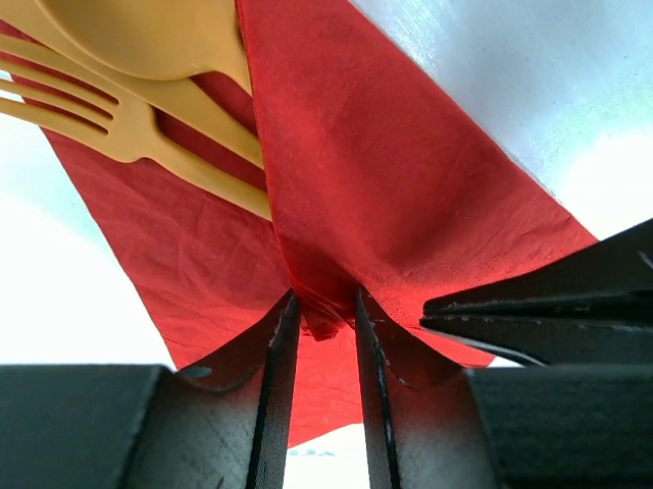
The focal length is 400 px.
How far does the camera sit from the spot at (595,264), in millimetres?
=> ~79 millimetres
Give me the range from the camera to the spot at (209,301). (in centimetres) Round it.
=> ~15 centimetres
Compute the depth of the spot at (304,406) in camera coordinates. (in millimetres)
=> ~195 millimetres
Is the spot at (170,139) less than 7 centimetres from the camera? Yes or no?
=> no
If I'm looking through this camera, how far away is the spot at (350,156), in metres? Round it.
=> ~0.12 metres
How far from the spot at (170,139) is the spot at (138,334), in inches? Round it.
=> ~3 inches
